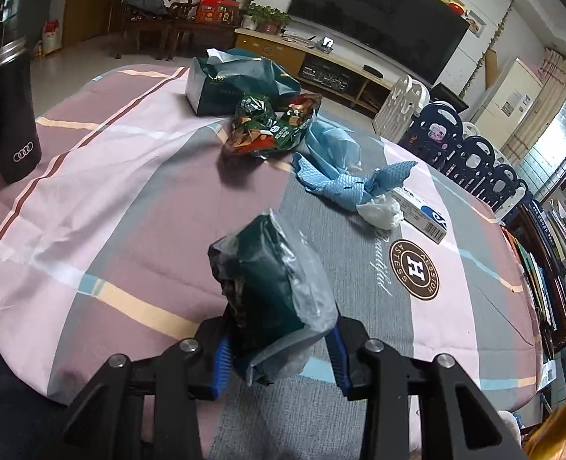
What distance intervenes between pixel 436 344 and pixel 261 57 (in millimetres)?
442

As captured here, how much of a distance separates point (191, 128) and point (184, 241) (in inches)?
6.77

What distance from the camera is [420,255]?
27.2 cm

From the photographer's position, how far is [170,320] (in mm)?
142

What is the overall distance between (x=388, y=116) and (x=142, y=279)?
202.4 centimetres

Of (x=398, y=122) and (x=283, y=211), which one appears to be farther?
(x=398, y=122)

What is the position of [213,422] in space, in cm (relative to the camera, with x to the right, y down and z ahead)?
(-4.1, 11.5, 10.9)

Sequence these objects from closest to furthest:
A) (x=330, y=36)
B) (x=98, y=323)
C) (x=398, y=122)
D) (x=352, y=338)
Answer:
(x=352, y=338), (x=98, y=323), (x=398, y=122), (x=330, y=36)

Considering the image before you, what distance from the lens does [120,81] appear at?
12.56 inches

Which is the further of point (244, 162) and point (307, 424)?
point (244, 162)

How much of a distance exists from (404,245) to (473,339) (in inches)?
6.25

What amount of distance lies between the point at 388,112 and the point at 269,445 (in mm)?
2107

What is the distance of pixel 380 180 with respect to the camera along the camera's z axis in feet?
0.81

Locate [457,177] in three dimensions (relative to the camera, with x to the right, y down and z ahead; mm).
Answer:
(1269, -392, 1428)

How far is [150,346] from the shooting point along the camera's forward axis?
125 mm

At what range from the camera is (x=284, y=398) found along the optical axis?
0.435 feet

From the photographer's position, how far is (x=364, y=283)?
21.5 cm

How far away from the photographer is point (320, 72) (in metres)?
1.87

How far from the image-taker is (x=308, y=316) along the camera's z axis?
75 mm

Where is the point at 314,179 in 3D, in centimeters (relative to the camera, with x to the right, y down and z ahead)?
(3.5, -5.8, 27.3)

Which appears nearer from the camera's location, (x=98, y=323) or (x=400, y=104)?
(x=98, y=323)

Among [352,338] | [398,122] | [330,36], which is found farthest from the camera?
[330,36]

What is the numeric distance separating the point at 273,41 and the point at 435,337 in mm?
2257
